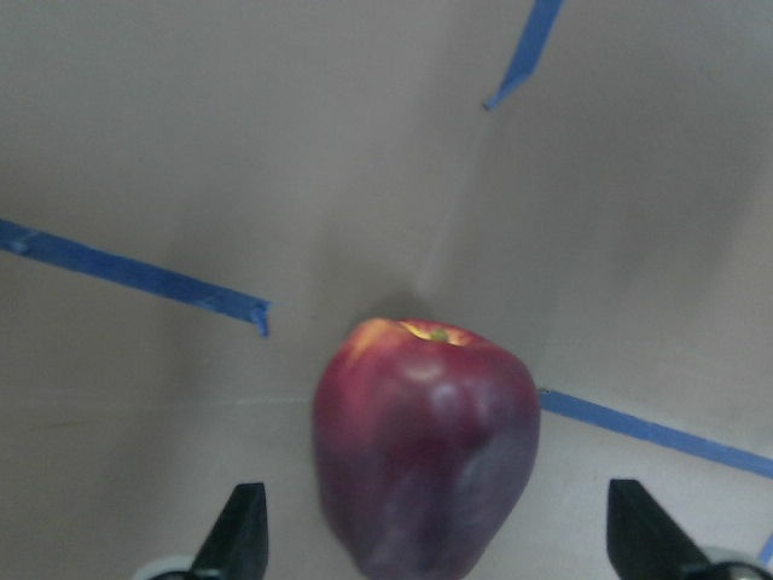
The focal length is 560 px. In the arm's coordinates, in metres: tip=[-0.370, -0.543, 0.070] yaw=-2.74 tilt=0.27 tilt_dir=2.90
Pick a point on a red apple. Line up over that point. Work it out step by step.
Red apple: at (428, 410)
Where the gripper would land: (422, 472)
Offset right in the image ≈ 0.003 m
Offset up in the image ≈ 0.018 m
Image right, in the arm's axes = (cos(yaw), sin(yaw)) = (cos(-2.74), sin(-2.74)) = (-0.920, -0.391)
Image up, in the arm's axes = (-sin(yaw), cos(yaw)) = (0.391, -0.920)
Move = offset right × image right + offset up × image up = 0.003 × (-0.920, -0.391) + 0.018 × (0.391, -0.920) = (0.004, -0.018) m
New position = tip + move = (-0.370, -0.543) + (0.004, -0.018) = (-0.366, -0.561) m
Distance to move = √(0.004² + (-0.018)²) = 0.018 m
Already lined up (within 0.02 m)? 0.018 < 0.02, so yes
